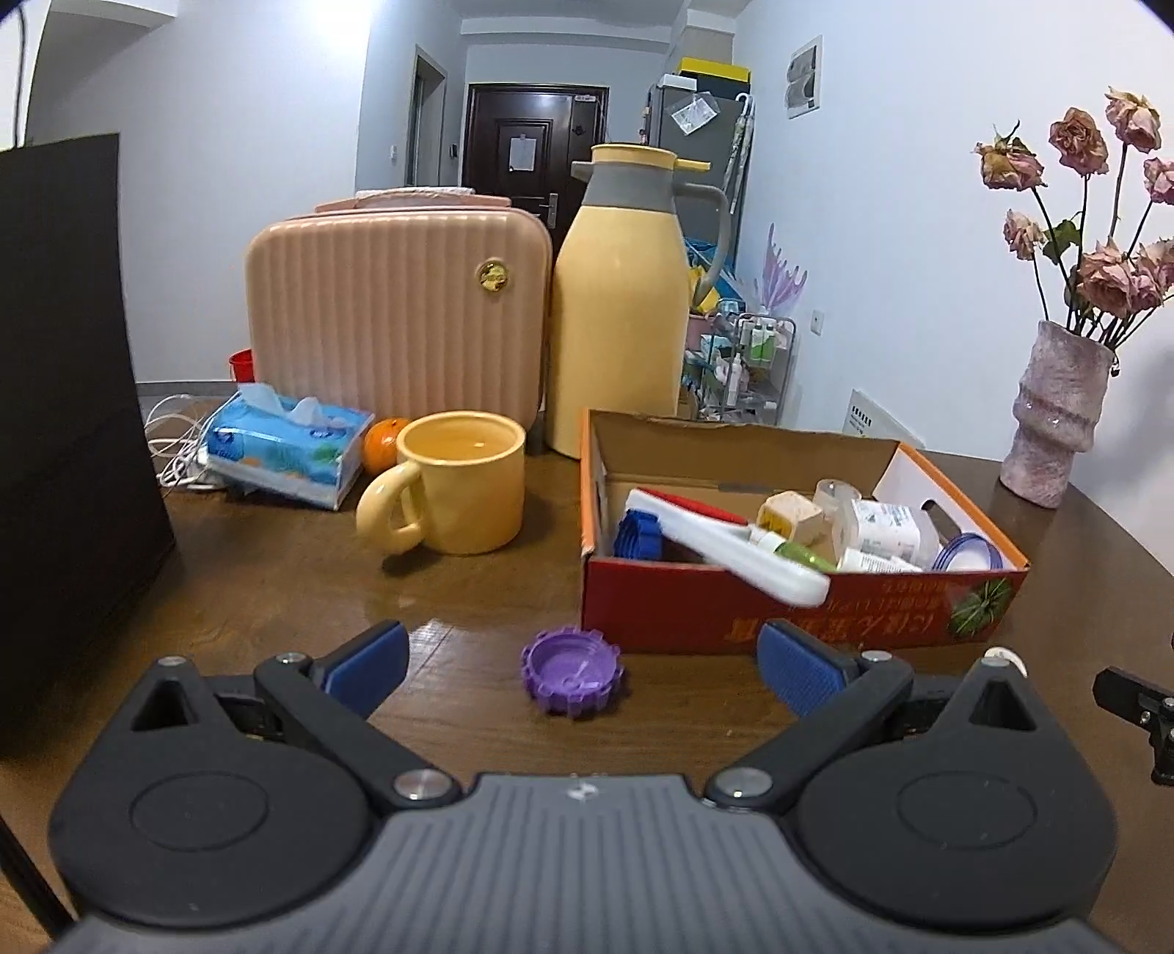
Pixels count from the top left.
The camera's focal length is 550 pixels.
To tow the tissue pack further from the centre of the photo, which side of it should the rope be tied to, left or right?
left
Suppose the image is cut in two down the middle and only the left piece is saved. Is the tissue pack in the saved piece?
yes
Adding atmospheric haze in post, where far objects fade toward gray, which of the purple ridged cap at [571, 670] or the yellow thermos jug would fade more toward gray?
the yellow thermos jug
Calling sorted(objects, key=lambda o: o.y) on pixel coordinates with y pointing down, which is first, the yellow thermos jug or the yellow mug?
the yellow thermos jug
